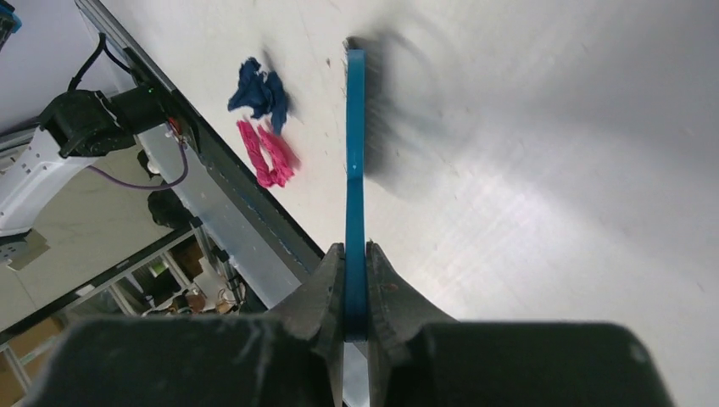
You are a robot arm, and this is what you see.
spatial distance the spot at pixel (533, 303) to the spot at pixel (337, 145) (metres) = 0.169
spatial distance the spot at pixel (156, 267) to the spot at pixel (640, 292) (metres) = 3.073
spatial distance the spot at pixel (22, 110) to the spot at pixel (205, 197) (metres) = 0.419
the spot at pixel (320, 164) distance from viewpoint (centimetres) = 31.3
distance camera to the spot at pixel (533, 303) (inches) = 8.3
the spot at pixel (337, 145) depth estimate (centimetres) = 27.7
